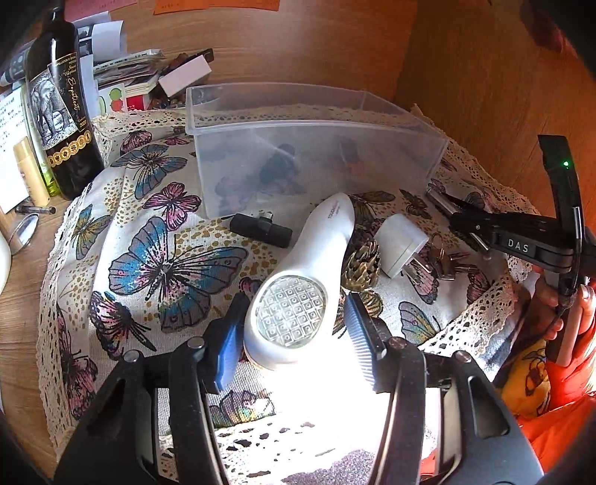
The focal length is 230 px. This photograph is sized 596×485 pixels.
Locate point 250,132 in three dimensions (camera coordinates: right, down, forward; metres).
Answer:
(-0.029, -0.066, 0.126)

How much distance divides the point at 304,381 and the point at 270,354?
0.032 metres

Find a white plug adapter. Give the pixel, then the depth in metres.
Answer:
(400,243), 0.139 metres

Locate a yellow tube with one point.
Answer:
(32,172)

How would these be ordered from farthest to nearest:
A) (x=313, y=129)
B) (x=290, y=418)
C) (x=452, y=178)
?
(x=452, y=178)
(x=313, y=129)
(x=290, y=418)

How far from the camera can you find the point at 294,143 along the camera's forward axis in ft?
0.477

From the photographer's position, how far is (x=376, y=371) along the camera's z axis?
6.7 centimetres

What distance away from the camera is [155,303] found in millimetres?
112

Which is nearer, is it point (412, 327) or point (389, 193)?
point (412, 327)

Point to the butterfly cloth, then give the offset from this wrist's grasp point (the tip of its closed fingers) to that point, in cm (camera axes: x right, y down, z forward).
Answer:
[164,261], offset (-8.8, -2.1, 0.3)

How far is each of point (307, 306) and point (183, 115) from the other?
0.940 ft

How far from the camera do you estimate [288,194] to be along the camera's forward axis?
184 mm

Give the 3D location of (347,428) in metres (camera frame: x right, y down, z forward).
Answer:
(0.024, 0.092, 0.083)

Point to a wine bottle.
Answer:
(62, 112)

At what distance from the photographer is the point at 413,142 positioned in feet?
0.611

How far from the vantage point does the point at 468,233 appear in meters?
0.190

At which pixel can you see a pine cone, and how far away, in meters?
[361, 263], 0.136 meters

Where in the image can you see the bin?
(306, 157)

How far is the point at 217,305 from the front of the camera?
12.1cm

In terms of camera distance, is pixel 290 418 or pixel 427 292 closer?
pixel 290 418

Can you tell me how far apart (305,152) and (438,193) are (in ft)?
0.582

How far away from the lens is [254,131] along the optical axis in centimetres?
12.7

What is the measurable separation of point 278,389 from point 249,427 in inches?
0.98
